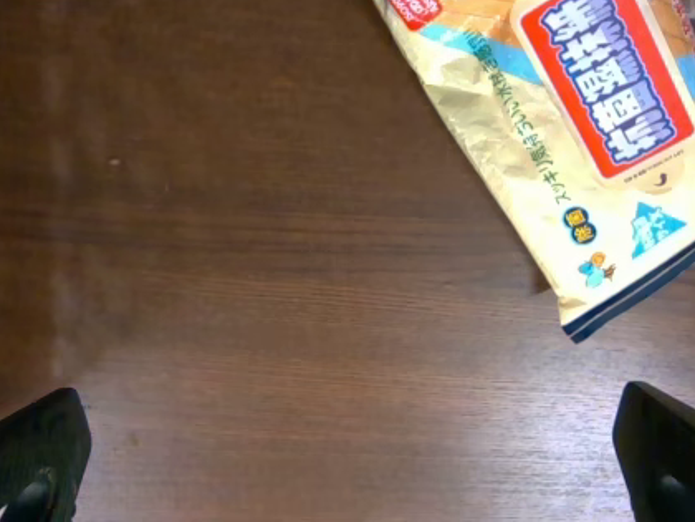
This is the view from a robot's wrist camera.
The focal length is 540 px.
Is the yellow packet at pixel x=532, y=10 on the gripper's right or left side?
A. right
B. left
A

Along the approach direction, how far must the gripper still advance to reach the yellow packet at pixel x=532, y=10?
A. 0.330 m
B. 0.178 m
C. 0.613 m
B

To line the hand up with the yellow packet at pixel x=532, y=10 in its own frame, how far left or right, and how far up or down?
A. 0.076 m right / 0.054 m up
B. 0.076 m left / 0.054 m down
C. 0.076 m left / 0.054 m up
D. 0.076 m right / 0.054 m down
A

